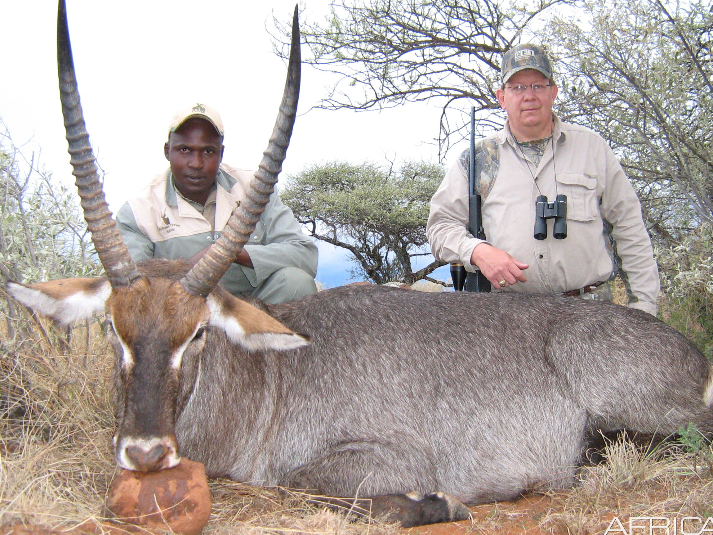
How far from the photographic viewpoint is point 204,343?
318cm

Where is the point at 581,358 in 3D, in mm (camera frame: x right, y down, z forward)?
(1380, 556, 3752)

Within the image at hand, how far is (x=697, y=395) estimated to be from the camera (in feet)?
12.4

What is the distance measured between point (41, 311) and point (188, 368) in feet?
2.96

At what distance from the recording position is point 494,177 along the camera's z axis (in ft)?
18.6

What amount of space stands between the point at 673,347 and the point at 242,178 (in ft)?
12.3

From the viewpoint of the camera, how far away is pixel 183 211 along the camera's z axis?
5.14 metres

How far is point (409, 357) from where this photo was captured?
369 cm

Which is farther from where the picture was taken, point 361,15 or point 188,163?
point 361,15

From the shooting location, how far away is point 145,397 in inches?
107

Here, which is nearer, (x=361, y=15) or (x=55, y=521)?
(x=55, y=521)

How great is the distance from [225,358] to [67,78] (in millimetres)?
1633

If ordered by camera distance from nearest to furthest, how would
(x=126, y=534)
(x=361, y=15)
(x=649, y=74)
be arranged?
(x=126, y=534) < (x=649, y=74) < (x=361, y=15)

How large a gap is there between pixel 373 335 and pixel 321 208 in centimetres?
1416

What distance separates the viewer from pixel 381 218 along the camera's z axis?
17.2m

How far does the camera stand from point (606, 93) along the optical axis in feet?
25.7

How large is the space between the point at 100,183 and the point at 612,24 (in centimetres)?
546

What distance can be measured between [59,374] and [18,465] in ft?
3.38

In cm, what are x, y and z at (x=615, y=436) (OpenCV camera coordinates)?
(158, 103, 374)

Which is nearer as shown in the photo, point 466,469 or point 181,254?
point 466,469

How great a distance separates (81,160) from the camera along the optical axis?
10.2 ft

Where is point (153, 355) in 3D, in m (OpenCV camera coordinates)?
(-0.93, 0.40, 2.82)

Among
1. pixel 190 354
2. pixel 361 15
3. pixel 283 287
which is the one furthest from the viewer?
pixel 361 15
